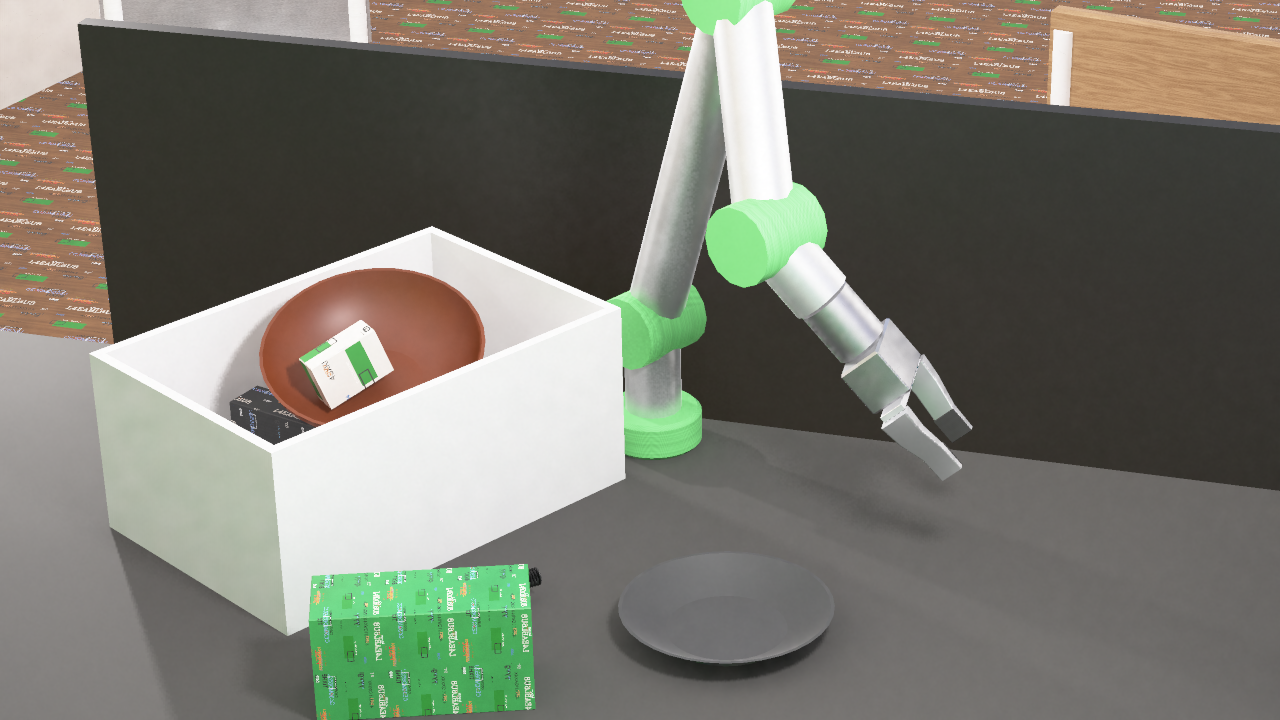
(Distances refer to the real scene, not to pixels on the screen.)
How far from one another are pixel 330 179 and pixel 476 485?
677 mm

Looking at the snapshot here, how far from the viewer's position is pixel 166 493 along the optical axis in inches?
93.65

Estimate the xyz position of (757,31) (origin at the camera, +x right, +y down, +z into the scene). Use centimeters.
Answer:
(9.6, -26.9, 229.7)

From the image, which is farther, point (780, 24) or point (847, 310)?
point (780, 24)

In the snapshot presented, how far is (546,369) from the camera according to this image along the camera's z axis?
241.9 cm

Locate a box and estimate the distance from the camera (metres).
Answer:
[422, 642], 2.163 metres

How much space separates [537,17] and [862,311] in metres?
4.282

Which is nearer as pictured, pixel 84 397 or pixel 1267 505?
pixel 1267 505

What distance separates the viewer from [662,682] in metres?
2.229

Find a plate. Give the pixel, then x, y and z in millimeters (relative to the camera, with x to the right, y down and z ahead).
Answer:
[726, 607], at (72, 205, 2323)

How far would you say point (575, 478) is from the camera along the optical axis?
97.99 inches

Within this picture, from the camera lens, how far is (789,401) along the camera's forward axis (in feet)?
9.604

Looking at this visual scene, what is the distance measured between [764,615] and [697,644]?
7.1 centimetres

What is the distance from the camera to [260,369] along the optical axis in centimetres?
252.7

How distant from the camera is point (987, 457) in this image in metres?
2.558

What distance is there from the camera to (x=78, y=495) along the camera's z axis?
8.294 feet

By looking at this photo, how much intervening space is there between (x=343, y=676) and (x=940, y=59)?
420.3 centimetres

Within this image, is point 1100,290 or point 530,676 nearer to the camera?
point 530,676

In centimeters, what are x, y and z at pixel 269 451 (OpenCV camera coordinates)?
(-29.5, 7.3, 223.2)
